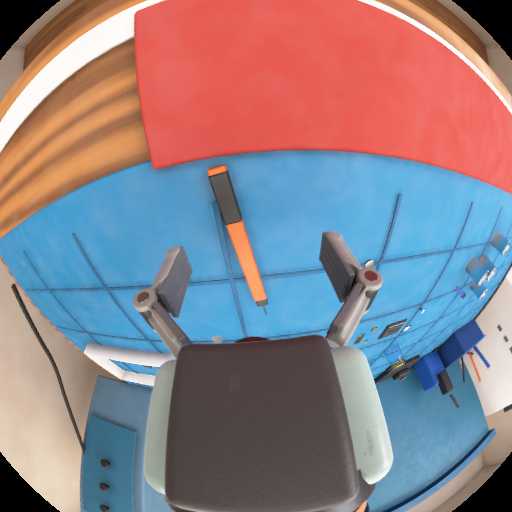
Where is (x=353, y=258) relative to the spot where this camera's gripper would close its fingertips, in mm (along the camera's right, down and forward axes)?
(58, 4, -33)

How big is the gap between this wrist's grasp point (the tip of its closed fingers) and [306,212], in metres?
0.079

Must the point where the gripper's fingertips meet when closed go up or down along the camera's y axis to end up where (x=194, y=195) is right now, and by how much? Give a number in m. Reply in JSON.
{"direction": "up", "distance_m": 0.052}

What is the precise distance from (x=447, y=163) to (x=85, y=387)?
216.1cm

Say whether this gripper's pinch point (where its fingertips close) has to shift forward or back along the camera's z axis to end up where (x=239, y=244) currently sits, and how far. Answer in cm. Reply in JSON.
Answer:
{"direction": "forward", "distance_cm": 5.6}

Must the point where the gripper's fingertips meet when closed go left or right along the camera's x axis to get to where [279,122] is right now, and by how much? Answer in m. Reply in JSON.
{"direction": "right", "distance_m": 0.020}

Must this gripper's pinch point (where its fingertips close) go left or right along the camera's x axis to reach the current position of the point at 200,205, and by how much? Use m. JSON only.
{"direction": "left", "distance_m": 0.050}

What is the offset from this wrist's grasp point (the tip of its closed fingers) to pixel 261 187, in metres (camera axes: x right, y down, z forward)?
(0.006, -0.058, 0.029)

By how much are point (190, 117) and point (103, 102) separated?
101 millimetres

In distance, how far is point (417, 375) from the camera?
0.760 metres

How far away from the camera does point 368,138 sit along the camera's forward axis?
12.9cm

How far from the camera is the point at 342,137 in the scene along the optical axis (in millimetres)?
131

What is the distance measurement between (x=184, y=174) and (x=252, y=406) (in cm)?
17.1

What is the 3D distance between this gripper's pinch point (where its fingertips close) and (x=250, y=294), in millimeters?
124

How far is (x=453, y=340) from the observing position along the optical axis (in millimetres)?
597

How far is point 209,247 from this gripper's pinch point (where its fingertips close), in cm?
8.0

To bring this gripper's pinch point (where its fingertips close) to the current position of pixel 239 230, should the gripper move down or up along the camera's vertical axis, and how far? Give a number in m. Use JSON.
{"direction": "up", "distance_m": 0.021}

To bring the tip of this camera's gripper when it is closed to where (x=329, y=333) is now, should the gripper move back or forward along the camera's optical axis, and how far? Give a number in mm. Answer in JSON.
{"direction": "back", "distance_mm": 58}

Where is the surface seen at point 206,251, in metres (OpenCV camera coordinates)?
(-0.053, -0.005, 0.204)

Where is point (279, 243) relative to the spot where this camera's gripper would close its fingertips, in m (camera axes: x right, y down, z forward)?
(0.026, -0.010, 0.067)
